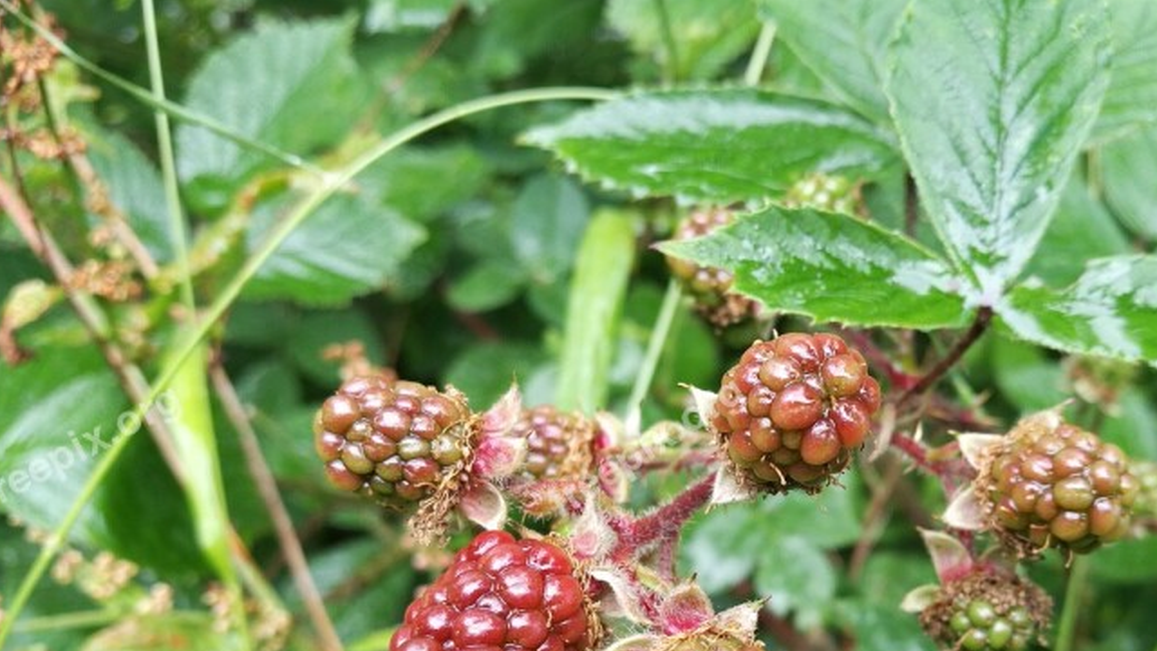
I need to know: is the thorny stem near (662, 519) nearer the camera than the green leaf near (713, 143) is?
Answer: Yes
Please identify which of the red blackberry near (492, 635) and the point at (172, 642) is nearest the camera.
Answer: The red blackberry near (492, 635) is in front.
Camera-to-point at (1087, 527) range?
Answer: The point at (1087, 527) sits about 0.134 meters away.
